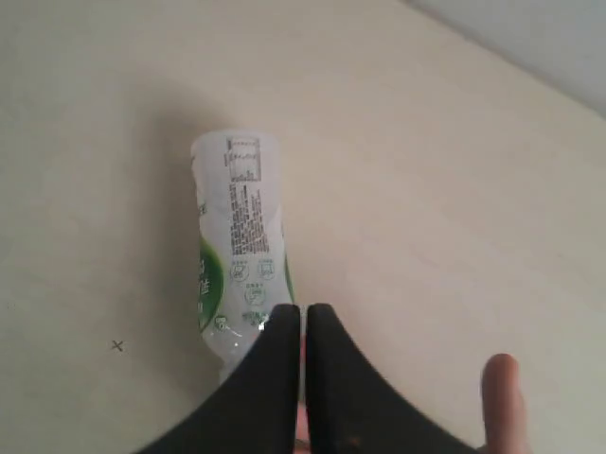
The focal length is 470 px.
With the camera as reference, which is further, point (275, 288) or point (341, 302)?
point (341, 302)

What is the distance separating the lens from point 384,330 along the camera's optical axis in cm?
34.4

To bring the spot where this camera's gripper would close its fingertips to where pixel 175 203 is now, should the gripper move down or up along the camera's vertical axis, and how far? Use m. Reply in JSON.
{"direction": "up", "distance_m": 0.038}

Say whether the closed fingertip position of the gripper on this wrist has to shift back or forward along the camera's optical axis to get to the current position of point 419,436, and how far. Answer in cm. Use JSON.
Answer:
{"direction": "back", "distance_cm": 5.6}

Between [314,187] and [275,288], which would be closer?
[275,288]

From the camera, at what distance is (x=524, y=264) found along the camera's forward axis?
0.367m

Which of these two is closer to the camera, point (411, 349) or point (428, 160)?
point (411, 349)

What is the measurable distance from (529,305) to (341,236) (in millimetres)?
151

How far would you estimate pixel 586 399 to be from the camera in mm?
339

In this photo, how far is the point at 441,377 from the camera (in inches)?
13.28

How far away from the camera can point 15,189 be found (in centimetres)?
35.8

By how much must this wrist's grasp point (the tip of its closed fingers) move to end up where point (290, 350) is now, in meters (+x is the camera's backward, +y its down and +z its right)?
(0.028, -0.006, -0.004)

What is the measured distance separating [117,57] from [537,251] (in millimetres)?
379

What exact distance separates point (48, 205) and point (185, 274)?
0.383 ft

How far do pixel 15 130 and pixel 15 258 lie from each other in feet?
0.343

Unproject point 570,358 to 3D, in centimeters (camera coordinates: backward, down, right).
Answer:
(-34.7, 11.1, 19.8)

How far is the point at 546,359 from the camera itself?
346 millimetres

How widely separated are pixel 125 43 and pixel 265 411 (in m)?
0.402

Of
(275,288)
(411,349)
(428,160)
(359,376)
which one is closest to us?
(359,376)

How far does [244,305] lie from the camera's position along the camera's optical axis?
0.281 metres

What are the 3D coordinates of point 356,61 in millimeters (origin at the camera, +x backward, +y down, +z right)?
(-414, -131, 49)

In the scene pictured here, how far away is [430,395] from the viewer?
0.333m

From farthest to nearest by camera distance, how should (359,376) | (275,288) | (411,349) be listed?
(411,349)
(275,288)
(359,376)

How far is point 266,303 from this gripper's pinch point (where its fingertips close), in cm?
16.9

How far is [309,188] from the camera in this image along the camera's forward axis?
0.374m

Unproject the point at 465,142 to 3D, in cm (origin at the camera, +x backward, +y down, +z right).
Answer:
(-39.6, -5.7, 13.8)

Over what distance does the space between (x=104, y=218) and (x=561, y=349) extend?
0.355 metres
